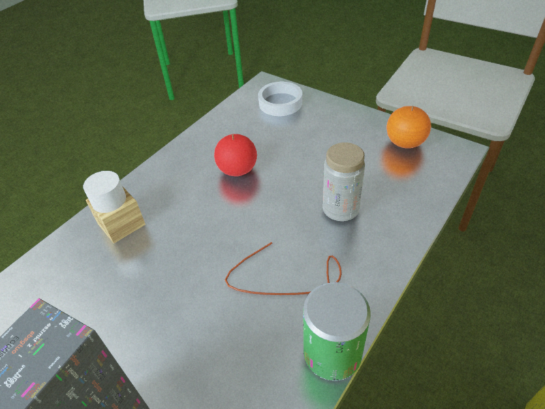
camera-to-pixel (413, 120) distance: 79.4cm
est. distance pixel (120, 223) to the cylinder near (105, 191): 6.4cm
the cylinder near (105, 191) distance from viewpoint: 66.7cm
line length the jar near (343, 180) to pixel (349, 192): 2.7cm
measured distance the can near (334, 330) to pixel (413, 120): 45.6cm
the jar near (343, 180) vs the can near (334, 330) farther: the jar
